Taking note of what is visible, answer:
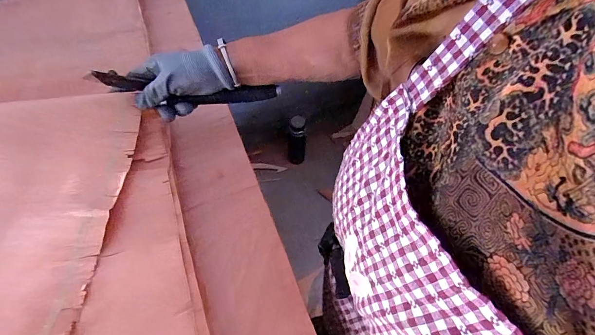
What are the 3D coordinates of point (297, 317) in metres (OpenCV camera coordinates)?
(0.000, 0.162, 0.343)

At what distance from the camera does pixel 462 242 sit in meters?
0.178

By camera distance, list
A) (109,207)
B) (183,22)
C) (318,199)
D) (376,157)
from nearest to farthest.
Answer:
1. (376,157)
2. (109,207)
3. (183,22)
4. (318,199)

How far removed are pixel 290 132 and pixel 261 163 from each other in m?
0.225

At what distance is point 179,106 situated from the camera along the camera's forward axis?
0.426m

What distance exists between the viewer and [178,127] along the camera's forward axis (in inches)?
19.63

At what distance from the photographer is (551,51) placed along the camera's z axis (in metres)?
0.140

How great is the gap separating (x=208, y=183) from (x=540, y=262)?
380 millimetres

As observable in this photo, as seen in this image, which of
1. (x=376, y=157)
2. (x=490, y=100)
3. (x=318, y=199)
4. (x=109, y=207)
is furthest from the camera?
(x=318, y=199)

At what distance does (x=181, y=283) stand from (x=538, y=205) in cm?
29.7

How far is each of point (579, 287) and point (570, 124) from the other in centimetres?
6.5

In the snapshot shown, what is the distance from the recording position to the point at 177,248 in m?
0.333

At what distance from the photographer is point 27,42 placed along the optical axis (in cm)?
57.3

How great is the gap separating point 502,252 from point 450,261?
25mm

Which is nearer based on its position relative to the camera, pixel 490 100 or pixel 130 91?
pixel 490 100

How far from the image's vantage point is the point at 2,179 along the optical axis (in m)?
0.360

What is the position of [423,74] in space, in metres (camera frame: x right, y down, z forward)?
(0.085, -0.062, 0.214)

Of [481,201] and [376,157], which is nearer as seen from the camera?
[481,201]

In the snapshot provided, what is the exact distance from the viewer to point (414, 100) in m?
0.217

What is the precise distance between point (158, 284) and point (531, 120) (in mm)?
323

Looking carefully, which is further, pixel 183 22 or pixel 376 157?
pixel 183 22

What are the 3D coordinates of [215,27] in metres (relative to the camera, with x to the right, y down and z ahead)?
(-0.306, -0.522, 1.185)

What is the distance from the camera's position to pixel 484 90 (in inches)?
6.79
